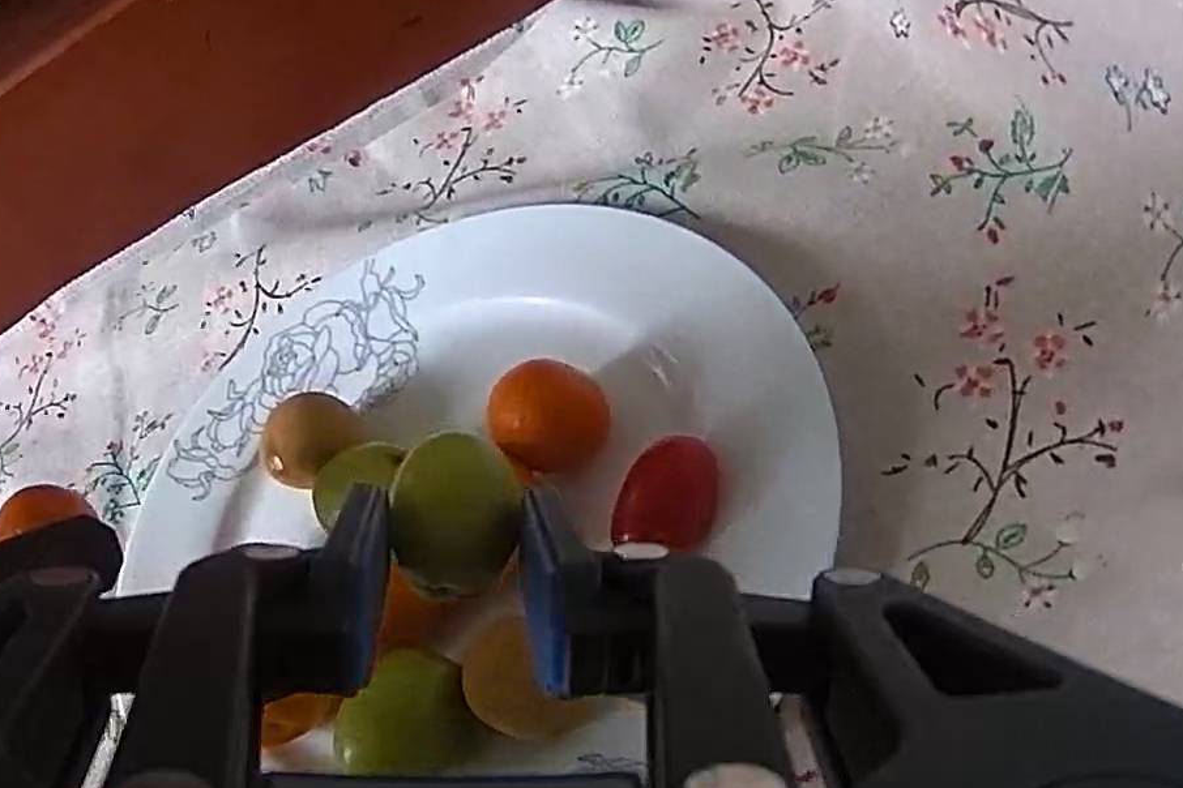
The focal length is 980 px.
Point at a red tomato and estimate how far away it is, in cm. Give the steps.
Position in the image: (667, 501)
Edge pixels: (620, 488), (718, 495)
Apparent size = sqrt((718 - 620)^2 + (495 - 488)^2) = 98 px
Actual size ≈ 2.2 cm
Distance from the camera = focal length * actual size / apparent size = 980 * 2.2 / 98 = 22.0 cm
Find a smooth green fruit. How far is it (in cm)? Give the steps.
Position in the image: (363, 454)
Edge pixels: (314, 506), (398, 446)
Apparent size = sqrt((398 - 314)^2 + (506 - 446)^2) = 103 px
Actual size ≈ 2.7 cm
Distance from the camera = focal length * actual size / apparent size = 980 * 2.7 / 103 = 25.7 cm
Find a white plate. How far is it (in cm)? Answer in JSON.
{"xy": [690, 342], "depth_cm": 24.3}
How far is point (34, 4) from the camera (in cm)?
32.2
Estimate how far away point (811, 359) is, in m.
0.215
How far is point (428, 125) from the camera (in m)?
0.373
